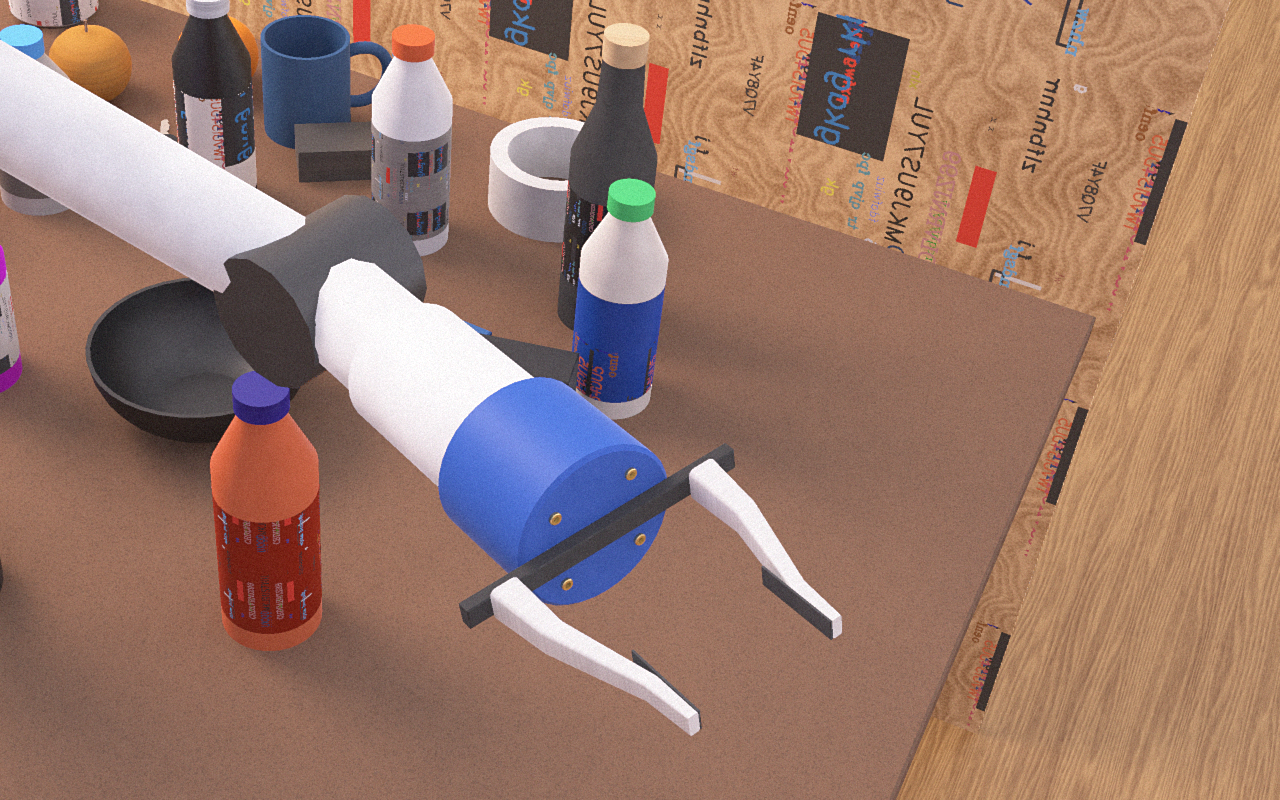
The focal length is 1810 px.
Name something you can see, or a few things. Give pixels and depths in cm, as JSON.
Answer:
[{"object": "bottle", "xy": [267, 521], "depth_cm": 98.9}]

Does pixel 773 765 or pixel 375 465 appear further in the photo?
pixel 375 465

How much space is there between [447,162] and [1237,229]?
6.435 feet

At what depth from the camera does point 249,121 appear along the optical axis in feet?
4.391

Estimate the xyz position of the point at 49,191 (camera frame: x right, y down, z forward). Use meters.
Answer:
(-0.253, -0.089, 0.773)

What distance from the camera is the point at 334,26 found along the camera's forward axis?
1.446m

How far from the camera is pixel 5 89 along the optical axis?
0.759 meters

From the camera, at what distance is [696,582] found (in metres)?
1.134

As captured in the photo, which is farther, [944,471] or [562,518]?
[944,471]

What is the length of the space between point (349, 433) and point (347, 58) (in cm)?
36.9

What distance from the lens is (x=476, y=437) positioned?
2.178ft

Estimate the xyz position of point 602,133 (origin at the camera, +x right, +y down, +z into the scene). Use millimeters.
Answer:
(-25, -178, 1209)

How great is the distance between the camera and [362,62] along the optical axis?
74.23 inches

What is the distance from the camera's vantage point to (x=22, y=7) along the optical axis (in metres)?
1.541

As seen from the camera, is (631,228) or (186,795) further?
(631,228)

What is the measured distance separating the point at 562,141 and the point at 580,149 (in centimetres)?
21.6

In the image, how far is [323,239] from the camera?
771mm

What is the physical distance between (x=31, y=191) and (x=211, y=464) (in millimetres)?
450
